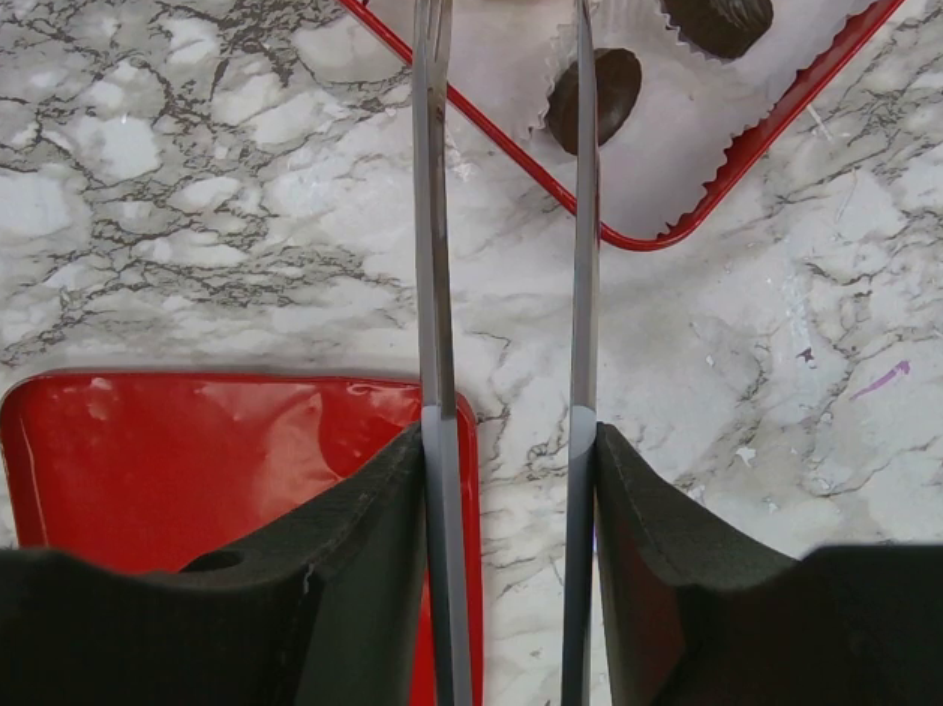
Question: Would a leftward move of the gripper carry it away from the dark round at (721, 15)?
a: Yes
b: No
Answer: a

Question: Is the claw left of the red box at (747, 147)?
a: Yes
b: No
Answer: a

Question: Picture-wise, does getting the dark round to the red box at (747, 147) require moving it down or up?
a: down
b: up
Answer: a

